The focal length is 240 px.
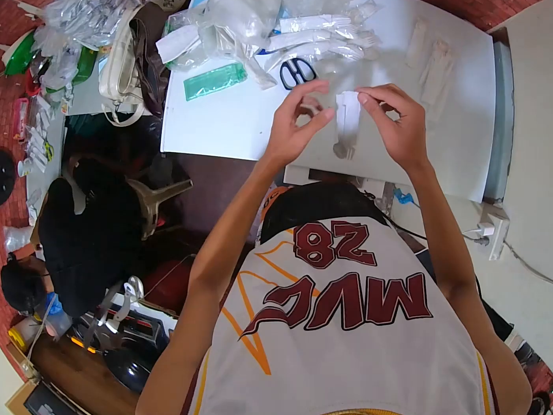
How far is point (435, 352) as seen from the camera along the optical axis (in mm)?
147

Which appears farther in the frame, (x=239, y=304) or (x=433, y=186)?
(x=433, y=186)

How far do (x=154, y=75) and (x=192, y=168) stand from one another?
899 mm

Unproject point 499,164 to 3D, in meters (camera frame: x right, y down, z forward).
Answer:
(0.683, -0.136, 0.503)

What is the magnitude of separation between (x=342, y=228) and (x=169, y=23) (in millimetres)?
659

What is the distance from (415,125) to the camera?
0.272 m

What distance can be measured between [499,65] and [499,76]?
44mm

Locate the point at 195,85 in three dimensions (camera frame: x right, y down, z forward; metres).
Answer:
(-0.211, -0.309, 0.544)

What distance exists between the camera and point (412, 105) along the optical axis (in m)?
0.276

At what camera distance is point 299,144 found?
1.172 feet

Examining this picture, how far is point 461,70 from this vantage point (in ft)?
1.515

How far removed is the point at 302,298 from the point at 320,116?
0.251m

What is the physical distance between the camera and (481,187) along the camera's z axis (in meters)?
0.537

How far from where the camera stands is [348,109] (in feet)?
1.134

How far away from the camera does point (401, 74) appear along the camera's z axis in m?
0.483

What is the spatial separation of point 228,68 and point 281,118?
0.293 m

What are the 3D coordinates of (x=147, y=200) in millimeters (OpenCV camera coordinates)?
(-630, -36, 1063)

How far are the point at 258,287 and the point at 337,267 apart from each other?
4.07 inches

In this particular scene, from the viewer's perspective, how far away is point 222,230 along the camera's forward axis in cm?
39.3
